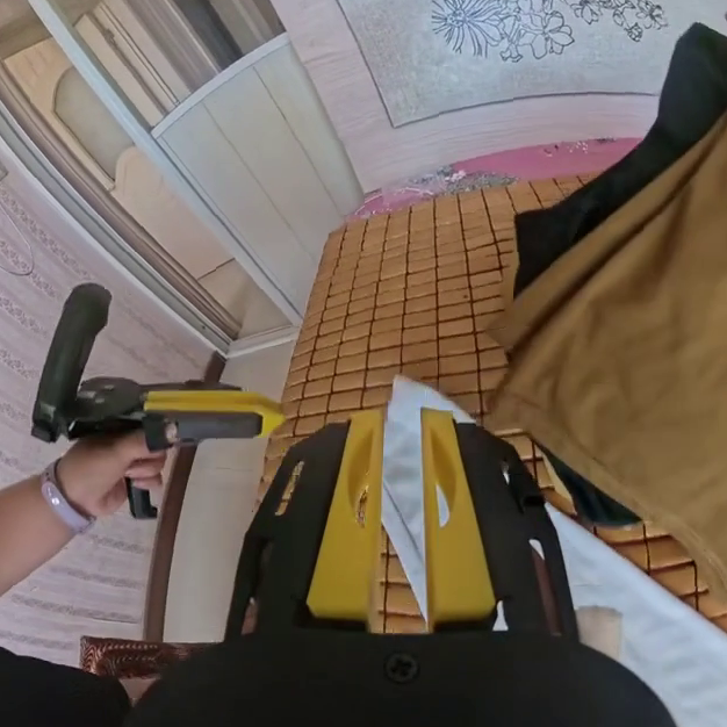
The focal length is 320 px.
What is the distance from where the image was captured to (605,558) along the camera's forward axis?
15.2cm

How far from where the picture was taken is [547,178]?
421mm

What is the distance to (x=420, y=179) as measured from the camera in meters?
0.561

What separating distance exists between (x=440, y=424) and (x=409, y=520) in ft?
0.553

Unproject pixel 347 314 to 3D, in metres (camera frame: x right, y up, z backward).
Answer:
(-0.021, 0.064, -0.422)

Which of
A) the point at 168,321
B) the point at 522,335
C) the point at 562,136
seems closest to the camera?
the point at 522,335

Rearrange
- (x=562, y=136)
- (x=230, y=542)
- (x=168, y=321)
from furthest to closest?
1. (x=168, y=321)
2. (x=230, y=542)
3. (x=562, y=136)

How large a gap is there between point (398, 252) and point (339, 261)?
0.346ft

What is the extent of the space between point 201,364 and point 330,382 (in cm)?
116.7

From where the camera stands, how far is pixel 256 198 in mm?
841

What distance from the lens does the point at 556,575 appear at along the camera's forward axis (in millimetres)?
52

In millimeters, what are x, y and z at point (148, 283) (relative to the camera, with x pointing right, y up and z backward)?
(-837, 327, -1120)

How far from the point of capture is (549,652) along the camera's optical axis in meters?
0.034

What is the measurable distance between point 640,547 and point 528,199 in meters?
0.452

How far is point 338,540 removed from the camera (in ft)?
0.220

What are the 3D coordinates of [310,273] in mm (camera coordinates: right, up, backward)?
(-176, 296, -1059)

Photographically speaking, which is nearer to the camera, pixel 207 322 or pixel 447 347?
pixel 447 347

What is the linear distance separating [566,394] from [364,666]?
15.4 cm

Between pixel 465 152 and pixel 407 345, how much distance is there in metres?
0.452

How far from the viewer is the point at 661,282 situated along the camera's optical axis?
0.351 ft

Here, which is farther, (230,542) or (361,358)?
(230,542)

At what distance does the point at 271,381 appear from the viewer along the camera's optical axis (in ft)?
3.949

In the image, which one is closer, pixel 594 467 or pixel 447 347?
pixel 594 467
